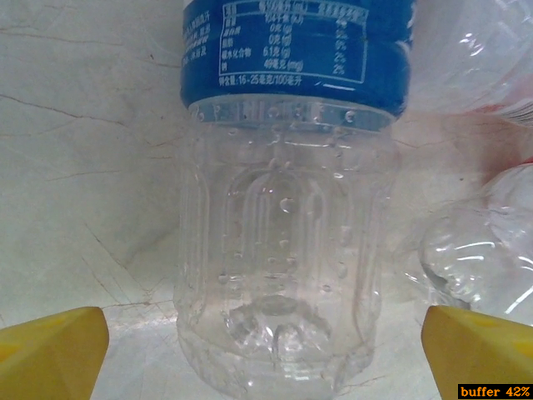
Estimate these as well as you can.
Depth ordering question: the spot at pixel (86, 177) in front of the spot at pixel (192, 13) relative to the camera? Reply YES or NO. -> NO
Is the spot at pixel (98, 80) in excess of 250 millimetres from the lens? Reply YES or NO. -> NO
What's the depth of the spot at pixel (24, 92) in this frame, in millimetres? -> 106
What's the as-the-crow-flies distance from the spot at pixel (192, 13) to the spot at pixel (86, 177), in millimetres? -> 68
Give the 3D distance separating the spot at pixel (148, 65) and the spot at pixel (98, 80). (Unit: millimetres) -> 18
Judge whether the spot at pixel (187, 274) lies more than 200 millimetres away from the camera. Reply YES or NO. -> NO
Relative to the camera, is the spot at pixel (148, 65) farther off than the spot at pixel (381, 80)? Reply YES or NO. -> YES
